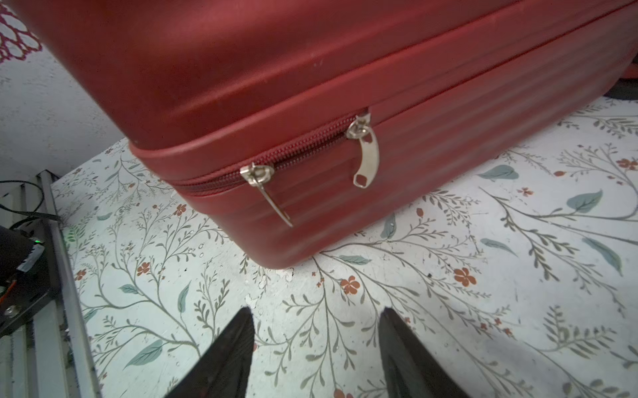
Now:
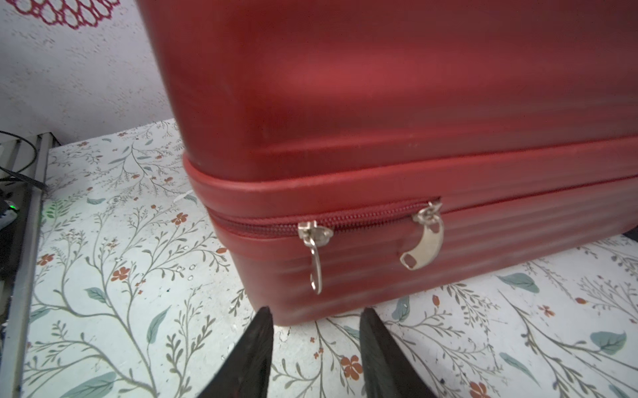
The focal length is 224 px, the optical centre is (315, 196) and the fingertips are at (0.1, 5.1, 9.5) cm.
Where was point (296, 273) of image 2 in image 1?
[270, 216]
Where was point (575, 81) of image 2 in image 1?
out of view
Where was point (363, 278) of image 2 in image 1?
[340, 205]
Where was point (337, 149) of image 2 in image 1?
[246, 90]
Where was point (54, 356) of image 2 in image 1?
[112, 340]
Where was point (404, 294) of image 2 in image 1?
[387, 213]
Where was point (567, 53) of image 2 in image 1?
out of view
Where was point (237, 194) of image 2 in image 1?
[176, 158]
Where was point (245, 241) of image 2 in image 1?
[207, 200]
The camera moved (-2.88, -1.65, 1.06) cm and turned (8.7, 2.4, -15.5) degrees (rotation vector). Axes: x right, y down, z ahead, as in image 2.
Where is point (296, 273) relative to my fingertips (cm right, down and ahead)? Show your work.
Match in image 1: (270, 216)
Lens distortion: small
Corrected for the turn = (270, 216) rotated by (-8.7, -2.4, 15.5) degrees = (251, 236)
Disparity in x = 251 - 296 = -45 px
Pixels from centre = 251 - 315 = -64 px
Depth = (focal length * move right - pixels from centre * move ahead) / disparity = (224 * (-2.88) - (-64) * 1.06) / (-45) = (-645.12 - (-67.84)) / (-45) = -577.28 / (-45) = 12.8 cm
Right of the camera ≈ -1.1 cm
Down from the camera ≈ 4.1 cm
Offset = (right, down, depth) - fingertips = (-1.1, 4.1, 12.8) - (0.1, 5.1, 9.5) = (-1.2, -1.0, 3.3) cm
Is that point where the fingertips would close? no
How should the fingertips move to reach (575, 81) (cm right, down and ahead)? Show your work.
Match in image 1: out of view, so can't triangulate
Depth ≈ 8.6 cm
Right of the camera ≈ 10.0 cm
Down from the camera ≈ -4.1 cm
Offset = (right, down, depth) - fingertips = (10.0, -4.1, 8.6) - (0.1, 5.1, 9.5) = (9.9, -9.2, -0.9) cm
Is that point where the fingertips would close? no
